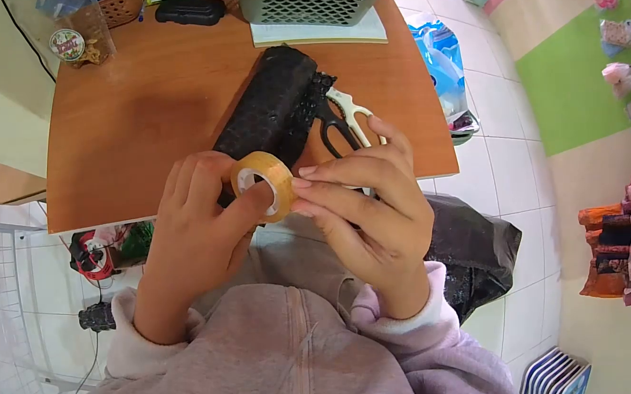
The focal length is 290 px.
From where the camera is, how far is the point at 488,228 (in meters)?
0.996

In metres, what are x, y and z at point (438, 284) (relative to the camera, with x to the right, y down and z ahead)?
(0.139, 0.093, 0.294)

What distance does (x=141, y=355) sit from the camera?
0.758ft

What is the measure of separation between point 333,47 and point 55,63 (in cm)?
45.2

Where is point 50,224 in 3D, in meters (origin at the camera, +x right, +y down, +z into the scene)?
(-0.362, 0.031, 0.278)

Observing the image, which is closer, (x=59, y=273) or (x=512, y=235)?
(x=59, y=273)

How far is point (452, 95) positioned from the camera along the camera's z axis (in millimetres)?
469

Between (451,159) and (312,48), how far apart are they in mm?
257

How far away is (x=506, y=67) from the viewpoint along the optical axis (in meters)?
1.458

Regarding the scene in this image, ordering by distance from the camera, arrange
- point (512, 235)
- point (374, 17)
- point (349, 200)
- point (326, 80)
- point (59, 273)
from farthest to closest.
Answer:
point (512, 235) → point (59, 273) → point (374, 17) → point (326, 80) → point (349, 200)

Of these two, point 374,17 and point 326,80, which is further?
point 374,17

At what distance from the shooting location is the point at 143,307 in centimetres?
21.8

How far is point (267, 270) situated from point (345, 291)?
0.464 ft

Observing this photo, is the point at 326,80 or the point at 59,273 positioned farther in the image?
the point at 59,273

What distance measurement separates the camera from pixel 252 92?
31.1cm

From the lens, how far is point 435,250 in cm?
91.7

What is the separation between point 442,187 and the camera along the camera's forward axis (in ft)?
3.968

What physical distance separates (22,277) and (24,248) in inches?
5.25

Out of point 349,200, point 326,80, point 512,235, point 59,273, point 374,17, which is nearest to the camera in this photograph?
point 349,200

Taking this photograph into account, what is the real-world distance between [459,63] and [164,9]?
0.509m

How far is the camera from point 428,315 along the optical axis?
0.263 metres

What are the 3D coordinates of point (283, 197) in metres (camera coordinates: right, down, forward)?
(-0.020, 0.000, 0.181)

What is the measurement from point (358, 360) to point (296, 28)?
16.88 inches
